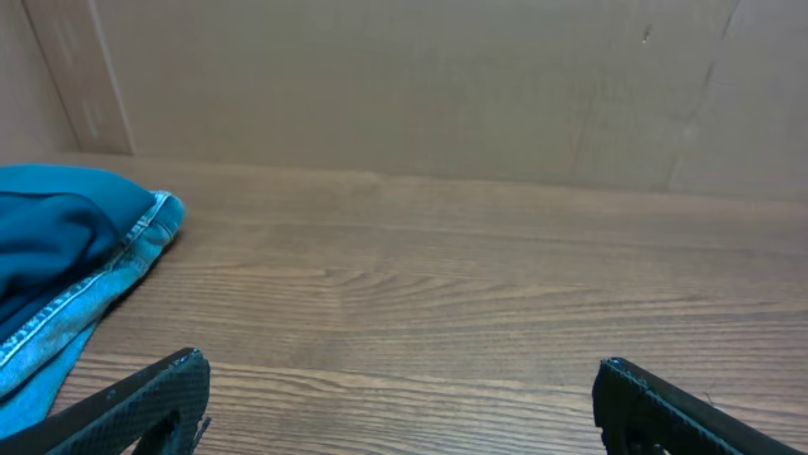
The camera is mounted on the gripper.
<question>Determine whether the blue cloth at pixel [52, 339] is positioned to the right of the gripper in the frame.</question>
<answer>No</answer>
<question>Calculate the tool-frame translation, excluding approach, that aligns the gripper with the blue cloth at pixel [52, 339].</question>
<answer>Aligning the claw with the blue cloth at pixel [52, 339] in the tool frame takes 9.6 inches to the left and 4.7 inches down.</answer>
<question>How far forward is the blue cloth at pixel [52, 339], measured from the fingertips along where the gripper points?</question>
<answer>Along the gripper's pointing direction, the blue cloth at pixel [52, 339] lies ahead of the fingertips by 5.8 inches.</answer>
